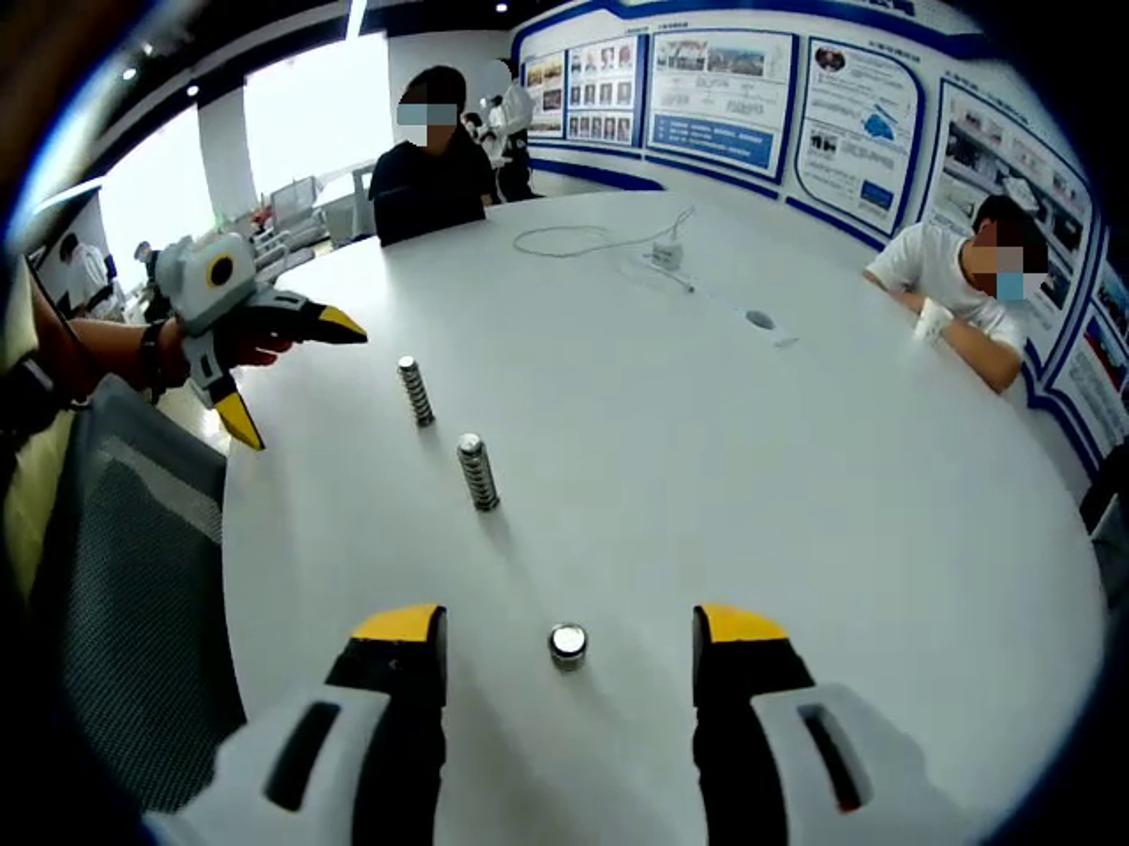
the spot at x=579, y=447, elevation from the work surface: 0 centimeters
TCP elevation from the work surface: 6 centimeters
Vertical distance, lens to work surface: 20 centimeters
